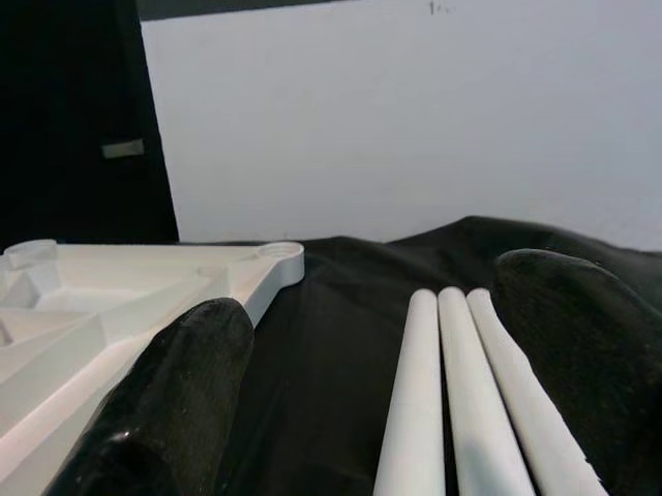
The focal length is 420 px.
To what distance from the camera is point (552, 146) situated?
53.2 cm

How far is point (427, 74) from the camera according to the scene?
0.54 meters

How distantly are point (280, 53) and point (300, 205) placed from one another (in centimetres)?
21.2

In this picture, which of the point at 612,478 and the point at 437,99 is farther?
the point at 437,99

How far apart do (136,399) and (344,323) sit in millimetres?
352

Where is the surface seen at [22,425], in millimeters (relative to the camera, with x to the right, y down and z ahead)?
(-187, 110, 251)

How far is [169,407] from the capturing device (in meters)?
0.06

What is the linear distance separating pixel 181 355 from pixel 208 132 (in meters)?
0.61

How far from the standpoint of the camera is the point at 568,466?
0.07 meters

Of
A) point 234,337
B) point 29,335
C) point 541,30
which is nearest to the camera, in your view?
point 234,337

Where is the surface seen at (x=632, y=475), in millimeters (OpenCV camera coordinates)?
(44, 34, 61)

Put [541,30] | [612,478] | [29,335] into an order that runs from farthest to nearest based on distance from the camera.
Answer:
[541,30] > [29,335] > [612,478]

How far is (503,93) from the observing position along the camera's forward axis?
52.5cm

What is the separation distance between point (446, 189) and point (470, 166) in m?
0.04

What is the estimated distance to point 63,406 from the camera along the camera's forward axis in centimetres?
27.0

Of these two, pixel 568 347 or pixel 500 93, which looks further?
pixel 500 93

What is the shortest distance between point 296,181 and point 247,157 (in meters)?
0.08

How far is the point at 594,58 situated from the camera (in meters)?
0.49

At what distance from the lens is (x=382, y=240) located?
60.7 centimetres

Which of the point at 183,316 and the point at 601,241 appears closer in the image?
the point at 183,316

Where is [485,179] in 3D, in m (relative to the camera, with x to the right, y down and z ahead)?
(0.207, -0.086, 0.558)

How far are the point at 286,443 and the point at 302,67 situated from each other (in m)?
0.48

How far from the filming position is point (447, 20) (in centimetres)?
51.3
